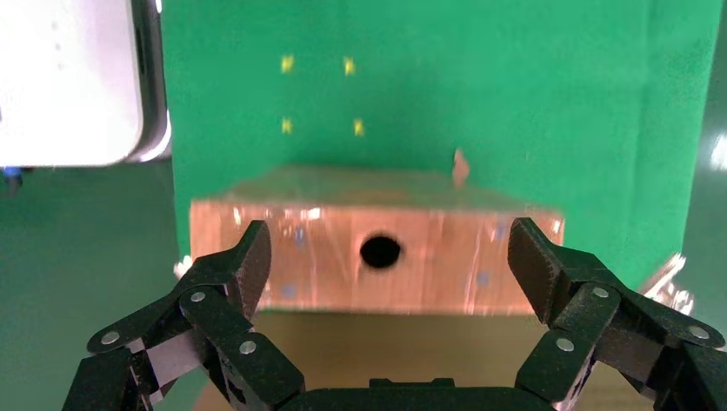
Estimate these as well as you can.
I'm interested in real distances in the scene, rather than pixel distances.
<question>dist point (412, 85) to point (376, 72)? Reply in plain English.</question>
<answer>distance from point (412, 85) to point (376, 72) is roughly 3.8 cm</answer>
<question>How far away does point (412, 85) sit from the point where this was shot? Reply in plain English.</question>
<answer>The camera is separated from point (412, 85) by 37.8 cm.</answer>
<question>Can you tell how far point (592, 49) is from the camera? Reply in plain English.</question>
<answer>Relative to the camera, point (592, 49) sits at a depth of 37.1 cm.</answer>
